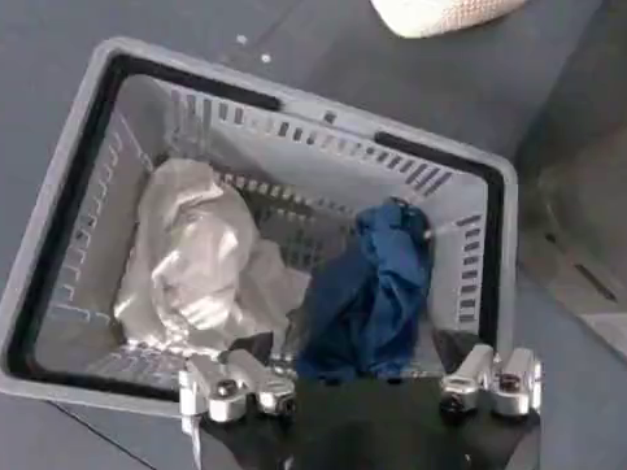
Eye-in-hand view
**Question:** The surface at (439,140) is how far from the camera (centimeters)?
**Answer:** About 44.6 cm.

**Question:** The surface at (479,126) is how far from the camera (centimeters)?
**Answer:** About 76.6 cm.

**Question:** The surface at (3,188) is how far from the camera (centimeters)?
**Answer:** About 56.2 cm.

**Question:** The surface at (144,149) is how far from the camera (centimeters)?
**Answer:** About 49.5 cm.

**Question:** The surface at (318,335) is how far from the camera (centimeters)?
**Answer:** About 53.4 cm.

